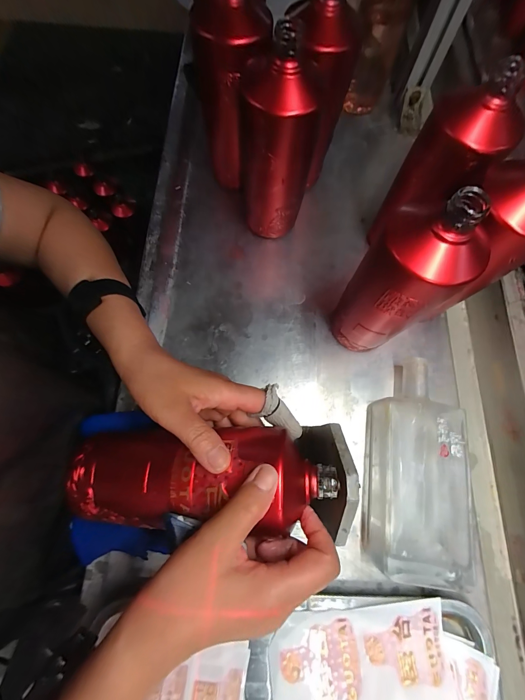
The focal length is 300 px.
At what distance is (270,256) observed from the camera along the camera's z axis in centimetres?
43.0

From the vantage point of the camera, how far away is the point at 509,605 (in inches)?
13.70

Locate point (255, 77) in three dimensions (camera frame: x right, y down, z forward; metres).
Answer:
(-0.007, -0.268, 0.295)

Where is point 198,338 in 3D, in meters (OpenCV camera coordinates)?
(-0.083, -0.015, 0.389)

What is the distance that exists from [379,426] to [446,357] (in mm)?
155

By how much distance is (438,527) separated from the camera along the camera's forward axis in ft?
0.98

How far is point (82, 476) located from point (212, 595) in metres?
0.14

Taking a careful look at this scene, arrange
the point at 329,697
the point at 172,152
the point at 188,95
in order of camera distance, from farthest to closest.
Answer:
the point at 188,95 > the point at 172,152 > the point at 329,697

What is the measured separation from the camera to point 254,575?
0.19m

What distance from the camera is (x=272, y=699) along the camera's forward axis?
0.932 ft

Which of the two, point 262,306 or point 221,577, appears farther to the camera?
point 262,306

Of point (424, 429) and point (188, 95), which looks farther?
point (188, 95)

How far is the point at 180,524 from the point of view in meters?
0.21

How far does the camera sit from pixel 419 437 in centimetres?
32.0

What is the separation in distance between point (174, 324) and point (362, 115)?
0.52 metres

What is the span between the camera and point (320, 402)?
376 millimetres

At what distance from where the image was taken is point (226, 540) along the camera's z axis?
0.18 m

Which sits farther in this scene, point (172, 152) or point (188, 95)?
point (188, 95)

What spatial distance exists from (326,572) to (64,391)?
0.25 meters

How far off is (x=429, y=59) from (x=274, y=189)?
42.6 centimetres

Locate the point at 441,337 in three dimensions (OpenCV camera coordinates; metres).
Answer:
(0.246, -0.017, 0.412)

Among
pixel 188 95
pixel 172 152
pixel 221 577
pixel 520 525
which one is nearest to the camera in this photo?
pixel 221 577

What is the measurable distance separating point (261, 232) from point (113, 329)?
0.847ft
